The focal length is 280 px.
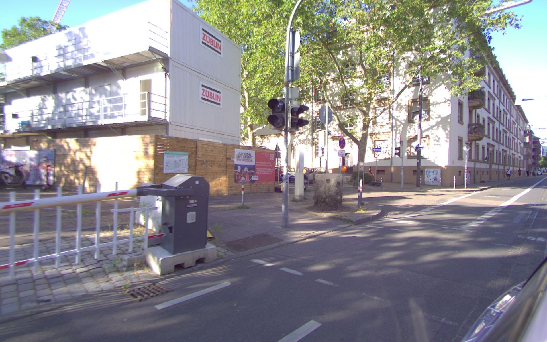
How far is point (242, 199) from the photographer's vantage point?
12.2 meters

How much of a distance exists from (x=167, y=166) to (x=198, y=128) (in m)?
3.73

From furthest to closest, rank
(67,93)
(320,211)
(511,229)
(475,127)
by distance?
(475,127) > (67,93) > (320,211) > (511,229)

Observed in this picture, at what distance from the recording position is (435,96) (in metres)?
24.1

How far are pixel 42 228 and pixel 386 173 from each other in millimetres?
26361

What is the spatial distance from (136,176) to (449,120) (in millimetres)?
23816

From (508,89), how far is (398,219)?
178 feet

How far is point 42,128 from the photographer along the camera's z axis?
598 inches

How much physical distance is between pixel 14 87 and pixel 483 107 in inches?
1681

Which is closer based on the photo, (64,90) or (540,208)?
(540,208)

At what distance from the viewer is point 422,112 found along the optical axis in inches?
845

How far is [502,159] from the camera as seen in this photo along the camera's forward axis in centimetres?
4437

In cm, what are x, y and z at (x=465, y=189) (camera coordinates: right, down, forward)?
(1411, 155, 2040)

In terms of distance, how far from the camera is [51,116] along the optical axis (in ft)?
55.1

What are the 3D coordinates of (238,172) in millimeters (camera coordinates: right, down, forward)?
(-1653, 239, 14813)

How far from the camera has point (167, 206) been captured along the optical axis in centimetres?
461

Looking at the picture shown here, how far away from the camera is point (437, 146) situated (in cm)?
2394

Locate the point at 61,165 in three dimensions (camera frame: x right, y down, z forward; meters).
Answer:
(-10.59, -0.13, 14.35)

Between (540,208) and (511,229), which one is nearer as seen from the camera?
(511,229)

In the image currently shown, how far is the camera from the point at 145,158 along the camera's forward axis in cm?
1328

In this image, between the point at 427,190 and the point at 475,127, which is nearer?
the point at 427,190

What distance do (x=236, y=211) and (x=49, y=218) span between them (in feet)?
16.4

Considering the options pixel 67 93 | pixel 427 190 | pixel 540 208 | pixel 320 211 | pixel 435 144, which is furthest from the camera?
pixel 435 144
